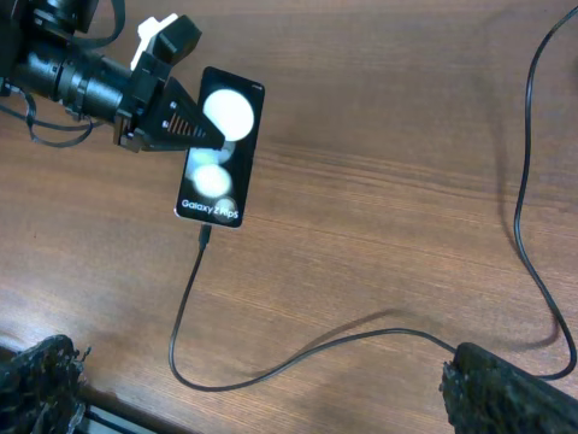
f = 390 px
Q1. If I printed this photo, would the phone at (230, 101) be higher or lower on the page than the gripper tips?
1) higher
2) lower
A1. 1)

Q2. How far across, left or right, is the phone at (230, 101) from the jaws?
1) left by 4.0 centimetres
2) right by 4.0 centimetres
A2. 1)

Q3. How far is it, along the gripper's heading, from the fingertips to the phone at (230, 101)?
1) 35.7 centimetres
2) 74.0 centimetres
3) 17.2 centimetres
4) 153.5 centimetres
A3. 1)

